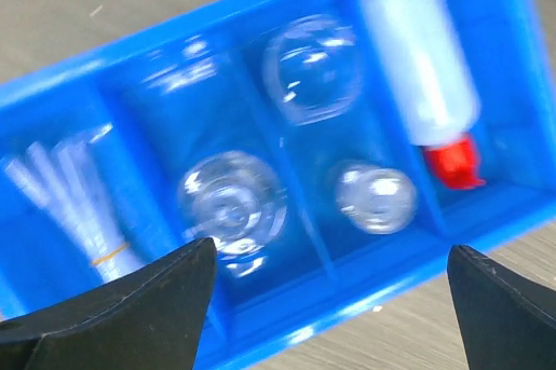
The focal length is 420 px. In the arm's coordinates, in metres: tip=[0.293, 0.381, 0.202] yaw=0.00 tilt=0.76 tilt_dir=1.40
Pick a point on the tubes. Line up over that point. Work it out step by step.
Tubes: pixel (82, 199)
Spot straight below the gripper: (295, 197)
Offset right in the picture ≈ -0.140 m
Offset up in the picture ≈ 0.003 m
Picture right, in the arm's axes = (cos(yaw), sin(yaw)) = (cos(0.00), sin(0.00)) = (1.000, 0.000)
Picture up, in the arm's axes = (-sin(yaw), cos(yaw)) = (0.000, 1.000)
Move = offset right * picture right + offset up * picture up = -0.140 * (1.000, 0.000) + 0.003 * (0.000, 1.000) = (-0.140, 0.003) m
New position = tip + move = (0.293, 0.381) + (-0.140, 0.003) = (0.153, 0.384) m
Length of the move = sqrt((-0.140)^2 + 0.003^2) = 0.140 m
Lined up already (within 0.02 m)? 0.140 >= 0.02, so no
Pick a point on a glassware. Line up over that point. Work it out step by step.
Glassware: pixel (233, 205)
Spot straight below the gripper: (295, 197)
Offset right in the picture ≈ -0.040 m
Offset up in the picture ≈ 0.004 m
Picture right, in the arm's axes = (cos(yaw), sin(yaw)) = (cos(0.00), sin(0.00)) = (1.000, 0.000)
Picture up, in the arm's axes = (-sin(yaw), cos(yaw)) = (0.000, 1.000)
Move = offset right * picture right + offset up * picture up = -0.040 * (1.000, 0.000) + 0.004 * (0.000, 1.000) = (-0.040, 0.004) m
New position = tip + move = (0.293, 0.381) + (-0.040, 0.004) = (0.253, 0.385) m
Length of the move = sqrt((-0.040)^2 + 0.004^2) = 0.040 m
Lined up already (within 0.02 m)? 0.040 >= 0.02, so no
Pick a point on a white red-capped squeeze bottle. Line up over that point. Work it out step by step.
White red-capped squeeze bottle: pixel (421, 58)
Spot straight below the gripper: (295, 197)
Offset right in the picture ≈ 0.078 m
Offset up in the picture ≈ 0.095 m
Picture right, in the arm's axes = (cos(yaw), sin(yaw)) = (cos(0.00), sin(0.00)) = (1.000, 0.000)
Picture up, in the arm's axes = (-sin(yaw), cos(yaw)) = (0.000, 1.000)
Move = offset right * picture right + offset up * picture up = 0.078 * (1.000, 0.000) + 0.095 * (0.000, 1.000) = (0.078, 0.095) m
New position = tip + move = (0.293, 0.381) + (0.078, 0.095) = (0.371, 0.476) m
Length of the move = sqrt(0.078^2 + 0.095^2) = 0.123 m
Lined up already (within 0.02 m)? 0.123 >= 0.02, so no
